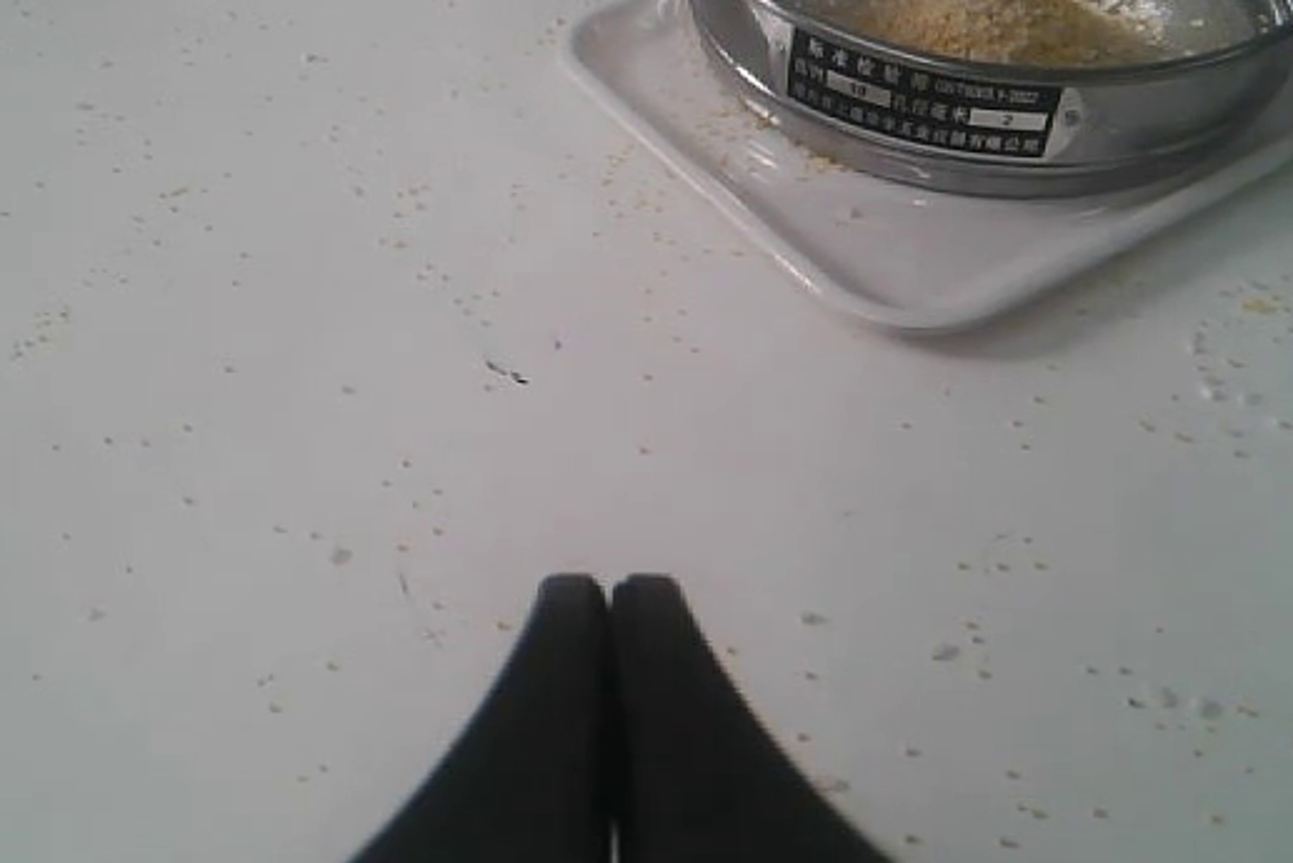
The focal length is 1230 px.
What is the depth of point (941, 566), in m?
0.270
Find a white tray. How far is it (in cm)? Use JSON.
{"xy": [901, 256], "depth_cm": 34.5}
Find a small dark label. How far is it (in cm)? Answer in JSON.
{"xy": [889, 98], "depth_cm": 34.2}
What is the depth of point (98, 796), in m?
0.235
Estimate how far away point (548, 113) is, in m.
0.405
